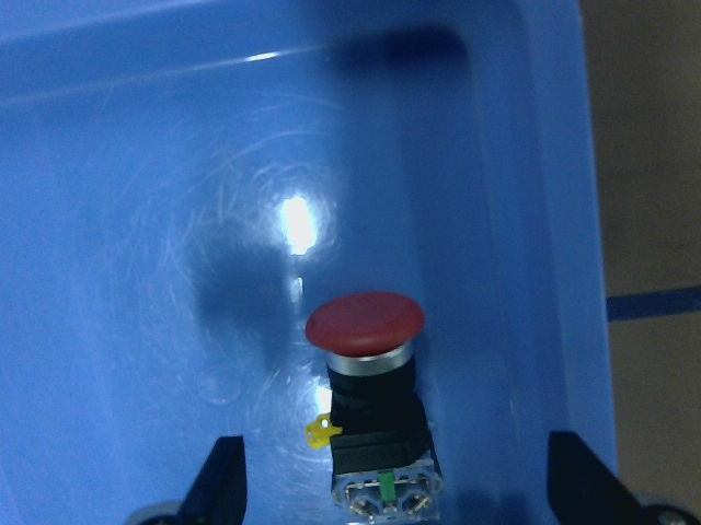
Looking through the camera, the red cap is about 16 cm away.
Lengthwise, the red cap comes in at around 4 cm.
